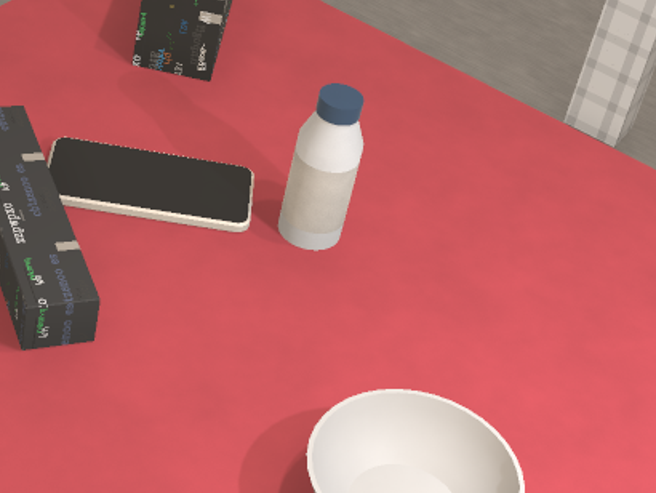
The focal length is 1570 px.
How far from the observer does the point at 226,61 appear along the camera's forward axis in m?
1.248

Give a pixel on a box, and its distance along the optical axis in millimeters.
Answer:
(26, 229), 995 millimeters

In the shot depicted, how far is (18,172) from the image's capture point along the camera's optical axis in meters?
1.036

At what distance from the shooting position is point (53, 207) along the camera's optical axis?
1016 millimetres

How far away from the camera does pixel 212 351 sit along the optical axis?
0.996 meters

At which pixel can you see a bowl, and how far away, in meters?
(415, 477), 0.941 meters

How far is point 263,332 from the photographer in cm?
101.8

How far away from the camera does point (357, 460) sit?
3.072ft

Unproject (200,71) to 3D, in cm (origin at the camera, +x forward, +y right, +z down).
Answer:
(121.6, -9.8, -13.5)

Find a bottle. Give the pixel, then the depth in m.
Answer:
(324,170), 1.046 m

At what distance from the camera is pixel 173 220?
1.081m

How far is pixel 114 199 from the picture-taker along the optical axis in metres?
1.078
